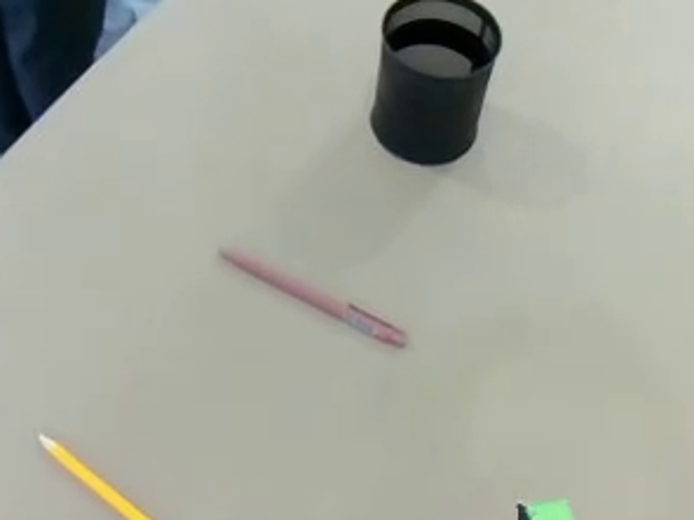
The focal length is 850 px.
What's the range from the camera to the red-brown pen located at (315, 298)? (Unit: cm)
About 57.1 centimetres
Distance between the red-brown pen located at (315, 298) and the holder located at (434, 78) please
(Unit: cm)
About 16.7 centimetres
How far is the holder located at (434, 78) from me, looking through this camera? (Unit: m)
About 0.548 metres
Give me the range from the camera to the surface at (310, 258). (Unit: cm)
About 59.0 centimetres
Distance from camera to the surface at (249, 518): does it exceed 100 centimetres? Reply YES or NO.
NO
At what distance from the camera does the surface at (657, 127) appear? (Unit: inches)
About 26.2 inches
